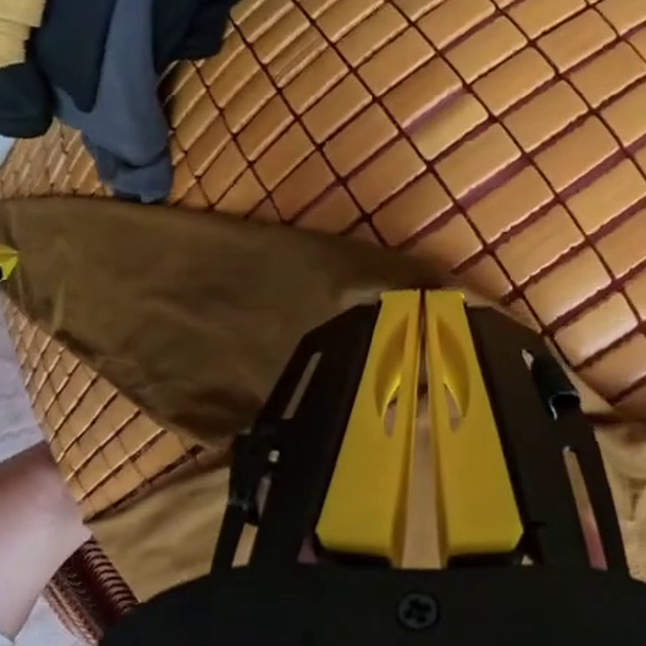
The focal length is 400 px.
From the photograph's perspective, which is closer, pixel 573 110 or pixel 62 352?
pixel 573 110

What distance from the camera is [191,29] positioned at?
0.214 meters

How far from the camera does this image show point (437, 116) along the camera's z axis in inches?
7.35

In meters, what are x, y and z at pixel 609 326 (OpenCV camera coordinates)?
(0.139, 0.004, 0.163)

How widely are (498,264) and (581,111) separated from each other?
91mm

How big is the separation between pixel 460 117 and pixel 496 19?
0.063 meters

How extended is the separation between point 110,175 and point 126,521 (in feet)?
1.068

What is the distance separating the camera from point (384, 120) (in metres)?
0.200

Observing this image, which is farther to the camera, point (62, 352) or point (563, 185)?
point (62, 352)

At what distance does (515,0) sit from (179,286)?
0.275m

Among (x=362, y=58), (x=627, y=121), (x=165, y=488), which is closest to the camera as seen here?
(x=627, y=121)

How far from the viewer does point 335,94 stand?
0.212 m

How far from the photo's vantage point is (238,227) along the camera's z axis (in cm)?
24.9

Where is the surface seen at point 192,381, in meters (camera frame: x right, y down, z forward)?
(-0.094, 0.041, 0.284)

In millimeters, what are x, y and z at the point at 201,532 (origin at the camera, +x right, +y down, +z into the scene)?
(-108, 173, 312)

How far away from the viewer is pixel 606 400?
169 millimetres

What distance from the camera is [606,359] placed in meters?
0.166

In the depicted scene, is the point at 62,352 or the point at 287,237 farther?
the point at 62,352

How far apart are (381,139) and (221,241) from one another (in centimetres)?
11.9

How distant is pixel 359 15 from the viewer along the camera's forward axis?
0.198 meters

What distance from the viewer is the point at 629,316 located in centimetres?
15.8

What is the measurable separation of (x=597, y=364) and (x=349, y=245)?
0.478 ft

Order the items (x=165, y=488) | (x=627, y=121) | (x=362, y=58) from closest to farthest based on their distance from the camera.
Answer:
(x=627, y=121) < (x=362, y=58) < (x=165, y=488)
